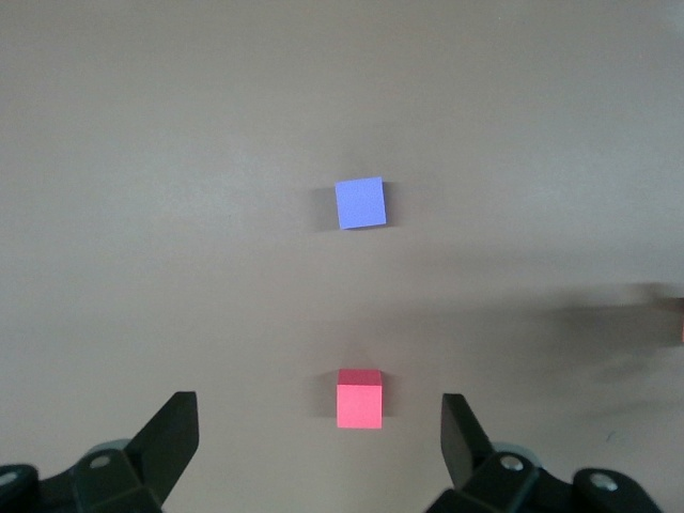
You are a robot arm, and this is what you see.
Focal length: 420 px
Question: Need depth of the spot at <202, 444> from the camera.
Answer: 630mm

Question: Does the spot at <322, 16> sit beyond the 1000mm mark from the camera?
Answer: no

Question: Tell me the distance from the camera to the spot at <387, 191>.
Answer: 587mm

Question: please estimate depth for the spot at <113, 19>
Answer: 570mm

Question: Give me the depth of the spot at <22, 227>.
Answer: 601mm

